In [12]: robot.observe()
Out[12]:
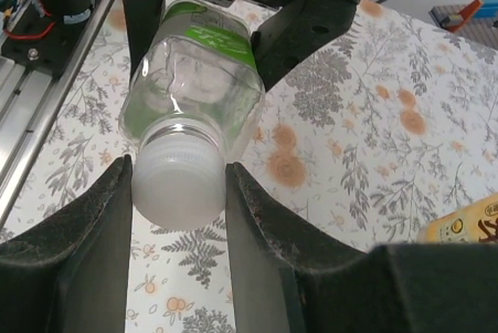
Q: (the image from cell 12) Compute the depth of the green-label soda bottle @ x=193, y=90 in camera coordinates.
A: around 18.1cm
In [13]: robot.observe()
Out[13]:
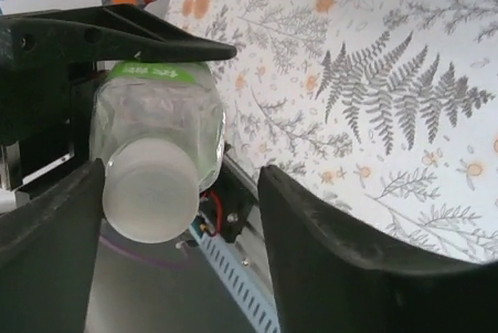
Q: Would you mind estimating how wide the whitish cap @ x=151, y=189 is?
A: around 3.0cm
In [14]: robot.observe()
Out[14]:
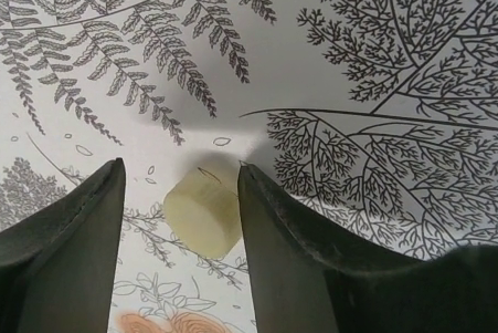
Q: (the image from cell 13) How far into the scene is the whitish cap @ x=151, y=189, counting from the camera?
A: around 13.8cm
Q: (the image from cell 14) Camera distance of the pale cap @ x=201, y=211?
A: around 15.1cm
